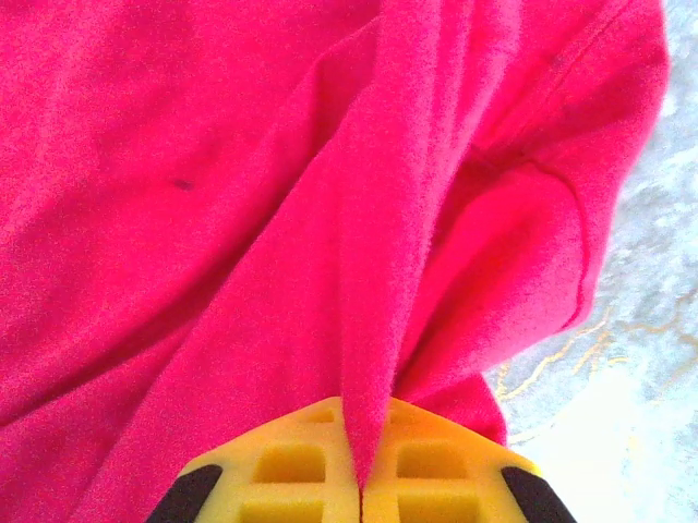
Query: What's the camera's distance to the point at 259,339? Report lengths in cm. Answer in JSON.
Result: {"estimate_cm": 12.7}
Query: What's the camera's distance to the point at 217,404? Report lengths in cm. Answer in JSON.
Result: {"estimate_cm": 12.2}
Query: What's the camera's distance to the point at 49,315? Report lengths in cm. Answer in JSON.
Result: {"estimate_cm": 13.1}
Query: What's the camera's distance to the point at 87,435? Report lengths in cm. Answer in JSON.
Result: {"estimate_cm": 12.6}
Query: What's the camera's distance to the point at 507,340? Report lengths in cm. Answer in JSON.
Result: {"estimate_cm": 12.2}
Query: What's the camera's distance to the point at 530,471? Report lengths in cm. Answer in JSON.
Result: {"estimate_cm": 6.2}
